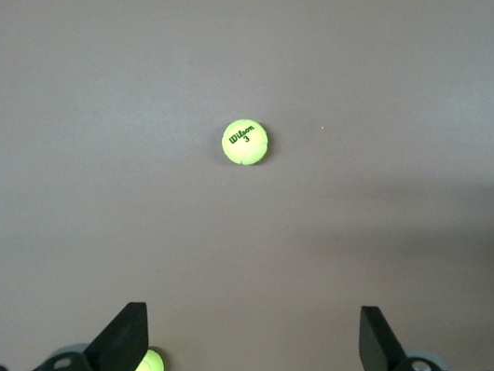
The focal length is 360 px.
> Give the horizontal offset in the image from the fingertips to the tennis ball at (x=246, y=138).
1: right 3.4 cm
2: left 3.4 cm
2
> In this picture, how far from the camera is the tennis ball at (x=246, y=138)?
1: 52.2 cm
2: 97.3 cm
1
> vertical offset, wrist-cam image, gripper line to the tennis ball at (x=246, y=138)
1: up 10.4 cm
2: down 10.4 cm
1
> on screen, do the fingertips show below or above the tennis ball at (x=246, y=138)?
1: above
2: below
2
